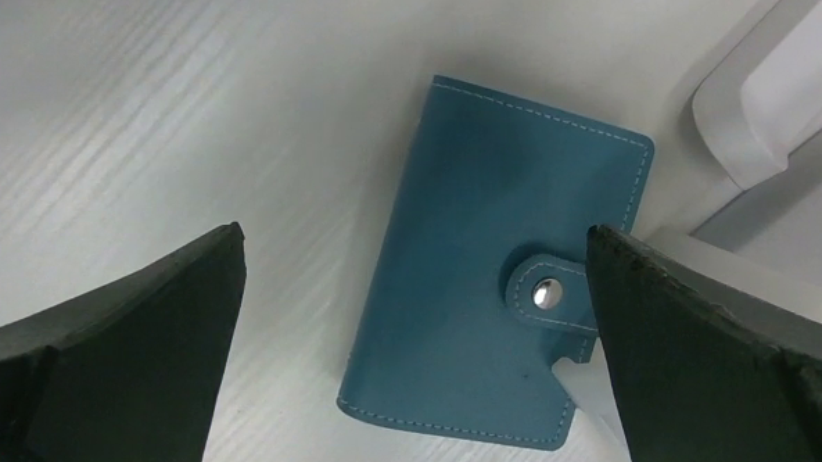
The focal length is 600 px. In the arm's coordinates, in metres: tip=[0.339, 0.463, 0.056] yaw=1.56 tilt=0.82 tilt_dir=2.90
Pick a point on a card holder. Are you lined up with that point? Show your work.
Card holder: pixel (523, 172)
Where the gripper would land if it went straight down: (393, 217)
Offset right in the picture ≈ 0.037 m
Offset up in the picture ≈ 0.013 m
Picture right, in the arm's axes = (cos(yaw), sin(yaw)) = (cos(1.56), sin(1.56)) = (0.011, 1.000)
Picture up, in the arm's axes = (-sin(yaw), cos(yaw)) = (-1.000, 0.011)
Move = offset right · picture right + offset up · picture up = 0.037 · (0.011, 1.000) + 0.013 · (-1.000, 0.011) = (-0.013, 0.037) m
Goal = tip + move = (0.339, 0.463) + (-0.013, 0.037) = (0.326, 0.500) m
Length of the move = √((-0.013)² + 0.037²) = 0.039 m
Lined up (within 0.02 m)? 0.039 ≥ 0.02, so no
